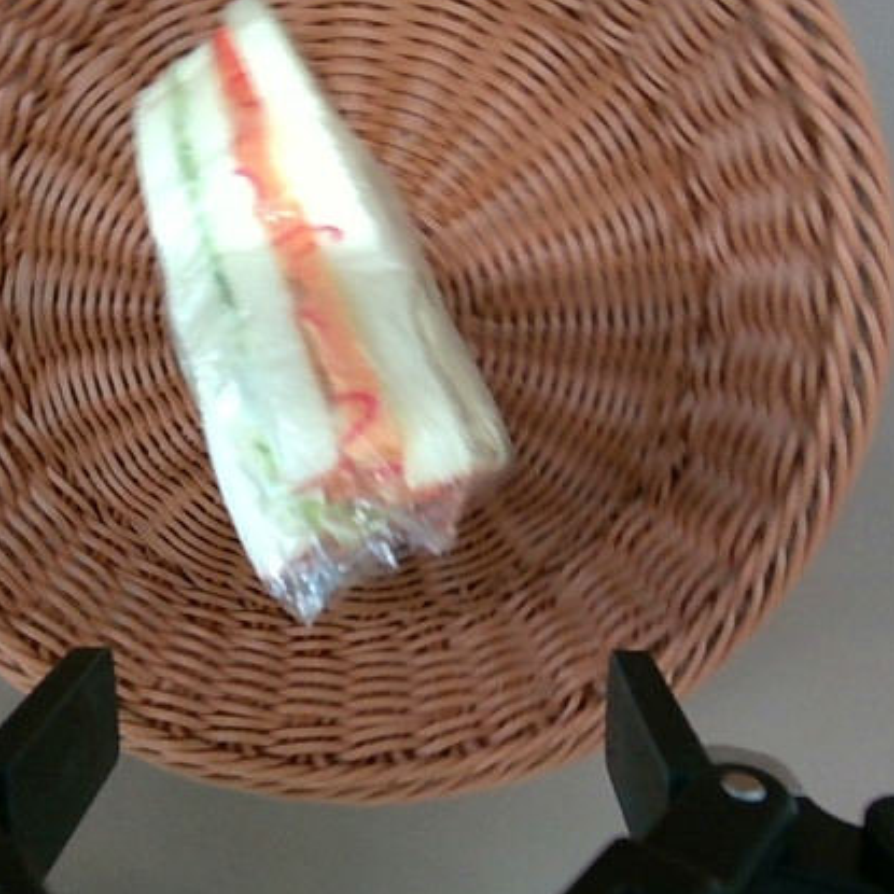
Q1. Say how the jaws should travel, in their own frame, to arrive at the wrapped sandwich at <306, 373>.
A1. Left: 15 millimeters, up: 53 millimeters, forward: 31 millimeters.

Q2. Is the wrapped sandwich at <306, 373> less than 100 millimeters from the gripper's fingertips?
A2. Yes.

